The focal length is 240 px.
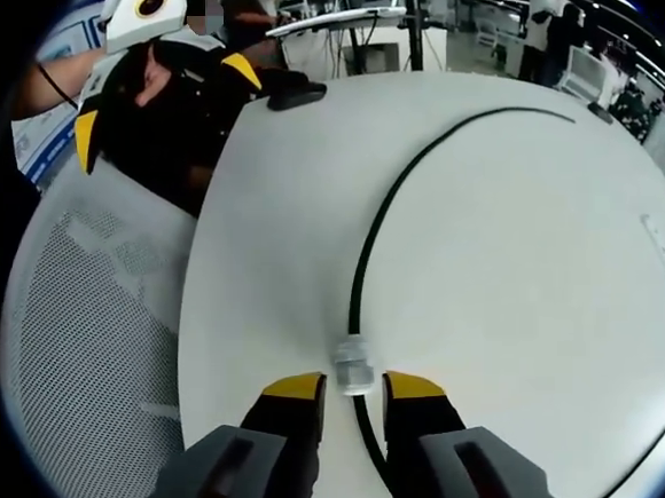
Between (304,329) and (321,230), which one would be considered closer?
(304,329)

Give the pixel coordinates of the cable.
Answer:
(368, 236)

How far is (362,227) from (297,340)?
9.5 cm

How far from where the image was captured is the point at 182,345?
6.07 inches

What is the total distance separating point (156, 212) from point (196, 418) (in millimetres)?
221

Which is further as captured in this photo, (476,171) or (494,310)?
(476,171)

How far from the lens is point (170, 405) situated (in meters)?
0.153

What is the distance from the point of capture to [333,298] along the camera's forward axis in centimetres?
15.6

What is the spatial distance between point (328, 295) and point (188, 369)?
12.2 centimetres

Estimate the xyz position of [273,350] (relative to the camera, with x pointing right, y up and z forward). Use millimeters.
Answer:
(-38, -65, 143)

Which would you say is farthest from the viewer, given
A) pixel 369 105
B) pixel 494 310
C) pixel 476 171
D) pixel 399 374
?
pixel 369 105

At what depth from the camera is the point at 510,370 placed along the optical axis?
0.105 metres

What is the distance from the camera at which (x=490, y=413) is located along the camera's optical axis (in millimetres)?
94

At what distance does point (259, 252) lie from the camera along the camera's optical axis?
0.620 ft

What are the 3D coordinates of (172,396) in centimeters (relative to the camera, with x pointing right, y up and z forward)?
(-15.2, -13.5, 15.9)

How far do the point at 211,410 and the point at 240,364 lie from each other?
0.043 m

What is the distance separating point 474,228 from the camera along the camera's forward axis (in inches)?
6.50

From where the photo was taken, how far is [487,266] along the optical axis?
0.146 meters

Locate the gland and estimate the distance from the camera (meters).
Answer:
(353,368), 0.110 meters
